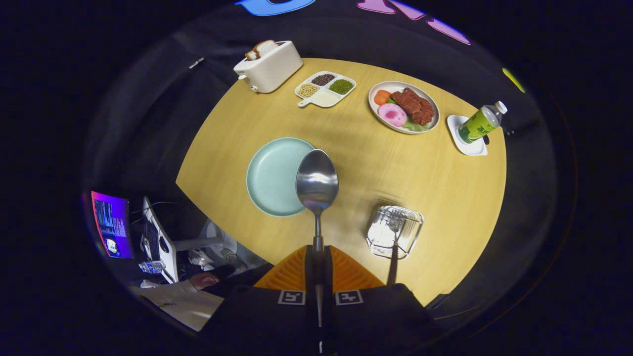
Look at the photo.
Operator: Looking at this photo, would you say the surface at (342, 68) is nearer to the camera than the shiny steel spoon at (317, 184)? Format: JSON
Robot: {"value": false}
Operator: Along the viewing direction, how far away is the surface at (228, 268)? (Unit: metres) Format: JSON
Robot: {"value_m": 1.197}
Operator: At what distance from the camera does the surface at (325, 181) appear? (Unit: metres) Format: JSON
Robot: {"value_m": 0.143}
